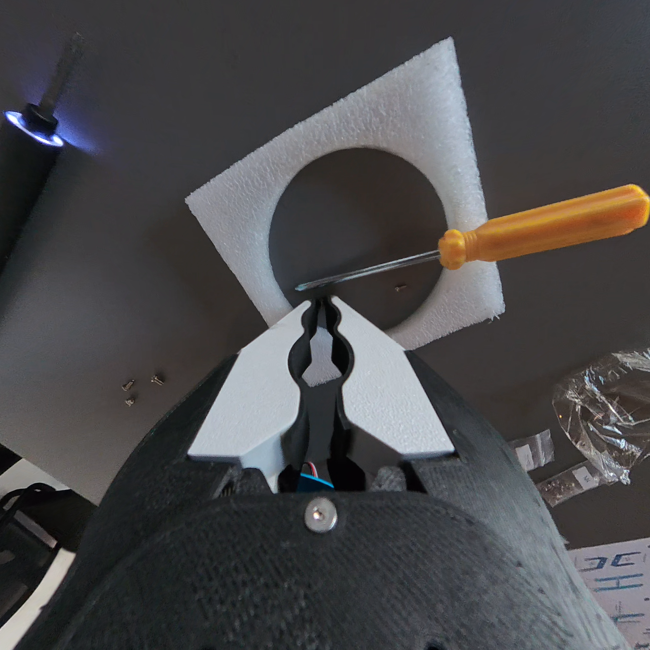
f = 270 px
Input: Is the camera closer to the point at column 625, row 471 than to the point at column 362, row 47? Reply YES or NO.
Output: NO
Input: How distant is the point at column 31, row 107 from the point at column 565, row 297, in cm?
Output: 26.6
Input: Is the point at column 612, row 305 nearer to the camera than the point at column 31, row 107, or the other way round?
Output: point at column 31, row 107
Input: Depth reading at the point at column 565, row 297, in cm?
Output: 15.2
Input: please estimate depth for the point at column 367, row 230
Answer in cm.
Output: 13.6
